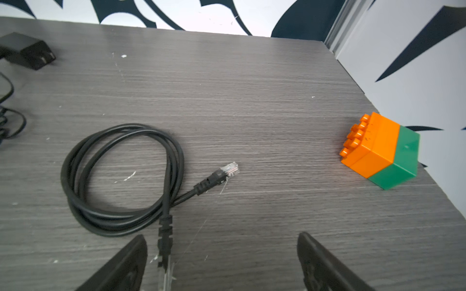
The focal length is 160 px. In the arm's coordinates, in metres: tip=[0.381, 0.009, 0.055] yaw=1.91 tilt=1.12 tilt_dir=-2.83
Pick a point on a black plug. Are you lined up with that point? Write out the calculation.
Black plug: at (33, 51)
Where the gripper would land if lowered straight down: (218, 251)
Offset right in the picture: about -0.258 m
Offset up in the picture: about 0.219 m
Picture right, in the arm's axes = (cos(yaw), sin(yaw)) = (cos(1.91), sin(1.91)) = (-0.333, 0.943)
Picture up, in the arm's axes = (-sin(yaw), cos(yaw)) = (-0.943, -0.333)
Move = offset right * picture right + offset up * picture up = -0.258 * (-0.333, 0.943) + 0.219 * (-0.943, -0.333) = (-0.121, -0.316) m
New position = tip + move = (0.381, 0.009) + (-0.121, -0.316) = (0.260, -0.307) m
Distance to move = sqrt((-0.121)^2 + (-0.316)^2) = 0.338 m
Lined up (within 0.02 m)? 0.338 >= 0.02, so no
